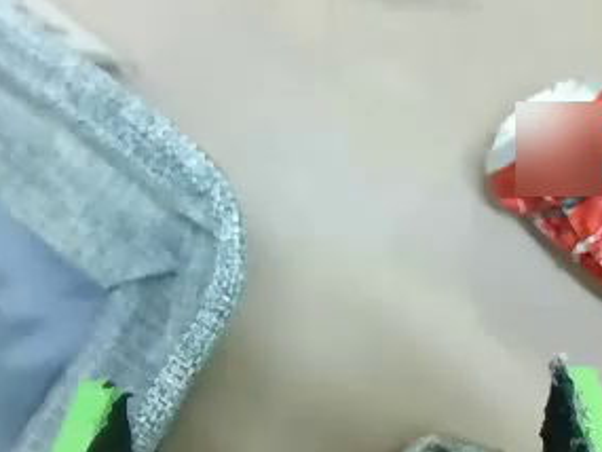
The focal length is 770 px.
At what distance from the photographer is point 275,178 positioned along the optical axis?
0.264 metres

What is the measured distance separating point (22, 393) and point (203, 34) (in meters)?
0.139

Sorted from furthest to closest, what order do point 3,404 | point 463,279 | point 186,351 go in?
point 463,279
point 3,404
point 186,351

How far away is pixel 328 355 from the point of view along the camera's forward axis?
10.28 inches

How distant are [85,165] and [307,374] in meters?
0.102

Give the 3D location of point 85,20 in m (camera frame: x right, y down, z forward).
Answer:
(-0.077, -0.073, 0.260)

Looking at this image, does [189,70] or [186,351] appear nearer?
[186,351]

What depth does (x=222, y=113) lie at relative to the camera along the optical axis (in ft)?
0.864

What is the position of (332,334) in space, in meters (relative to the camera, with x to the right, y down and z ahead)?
(0.011, 0.037, 0.262)

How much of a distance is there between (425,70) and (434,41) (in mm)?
12

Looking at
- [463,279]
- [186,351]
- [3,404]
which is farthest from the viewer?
[463,279]

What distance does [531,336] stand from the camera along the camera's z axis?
271 mm

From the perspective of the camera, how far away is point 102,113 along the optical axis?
6.93 inches

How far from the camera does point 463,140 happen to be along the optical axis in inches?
10.77

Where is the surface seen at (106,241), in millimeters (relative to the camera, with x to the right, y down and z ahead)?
(-63, 5, 243)

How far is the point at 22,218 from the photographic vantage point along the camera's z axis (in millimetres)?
245

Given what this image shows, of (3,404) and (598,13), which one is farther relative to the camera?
(598,13)

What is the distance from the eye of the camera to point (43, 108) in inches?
9.22

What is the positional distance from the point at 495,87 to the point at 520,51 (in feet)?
0.061

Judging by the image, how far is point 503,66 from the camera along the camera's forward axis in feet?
0.912

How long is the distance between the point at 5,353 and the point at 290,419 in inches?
3.90
